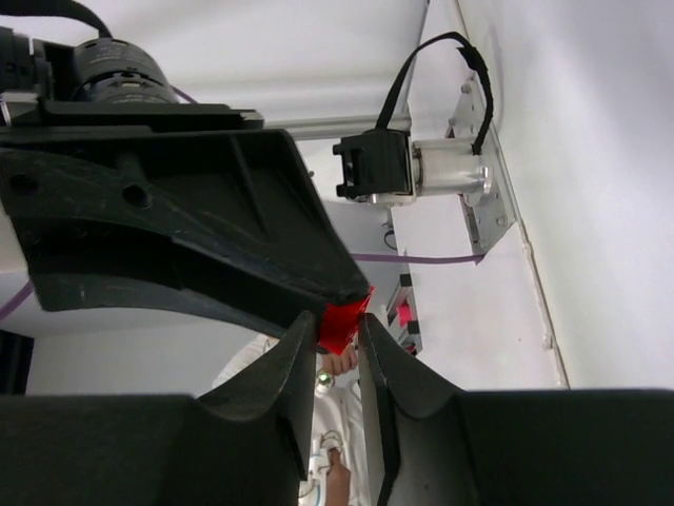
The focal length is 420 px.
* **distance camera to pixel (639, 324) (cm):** 26.9
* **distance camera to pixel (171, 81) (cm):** 77.1
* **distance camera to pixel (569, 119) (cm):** 32.5
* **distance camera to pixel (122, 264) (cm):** 16.3
